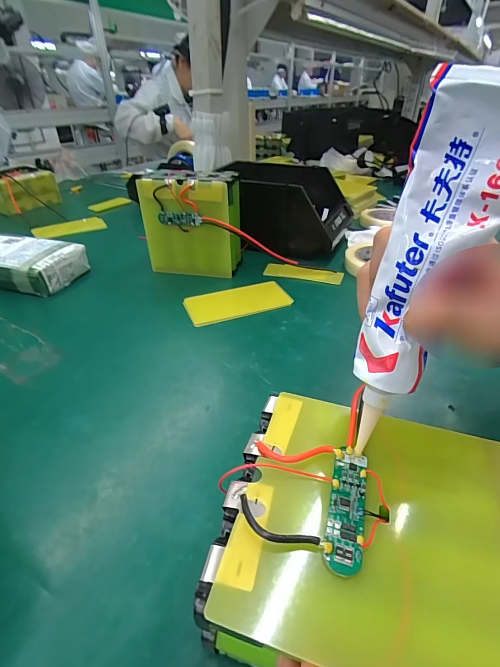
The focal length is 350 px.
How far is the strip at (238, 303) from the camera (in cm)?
49.0
